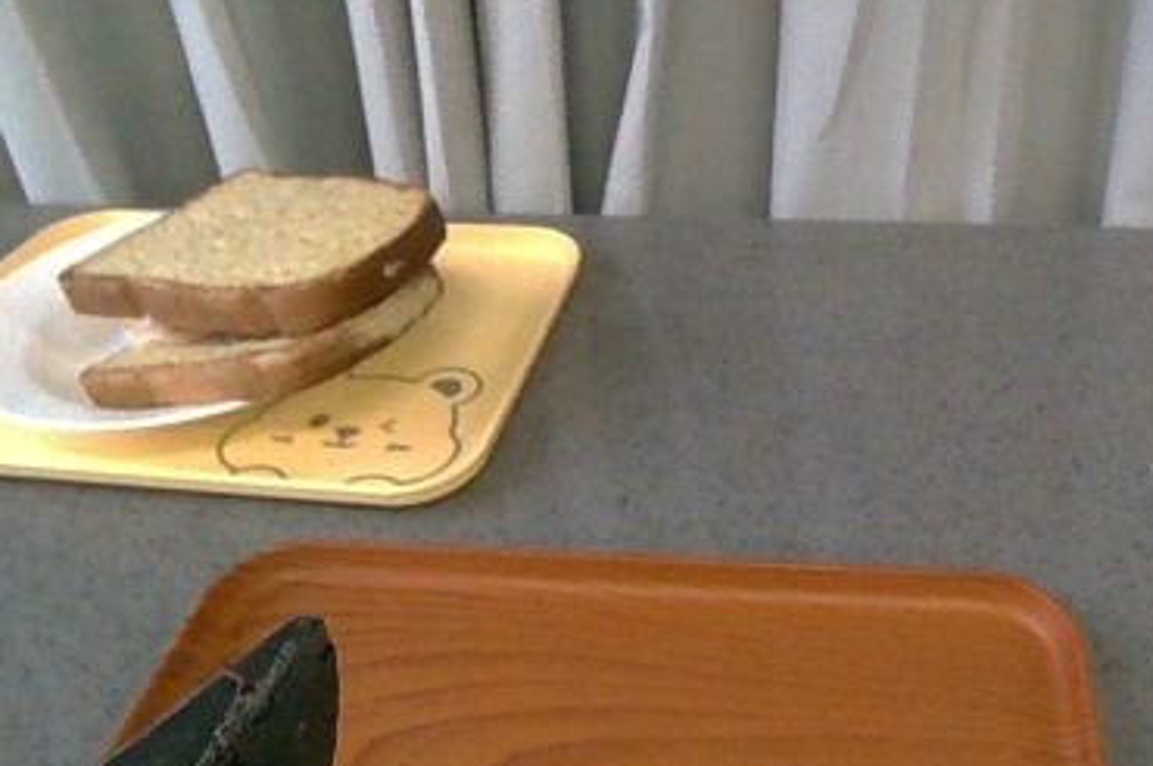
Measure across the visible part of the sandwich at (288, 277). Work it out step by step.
True size ≈ 14.4 cm
Edge pixels: (106, 317), (441, 244)
Size in pixels = √((441 − 106)² + (317 − 244)²) = 343 px
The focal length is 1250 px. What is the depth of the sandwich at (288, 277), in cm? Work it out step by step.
Distance from the camera = focal length × true size / size in pixels = 1250 × 14.4 / 343 = 52.5 cm
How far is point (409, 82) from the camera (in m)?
0.67
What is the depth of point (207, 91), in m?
0.69
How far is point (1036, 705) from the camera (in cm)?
40.7
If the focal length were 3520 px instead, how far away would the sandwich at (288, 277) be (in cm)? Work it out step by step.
Distance from the camera = focal length × true size / size in pixels = 3520 × 14.4 / 343 = 147.8 cm
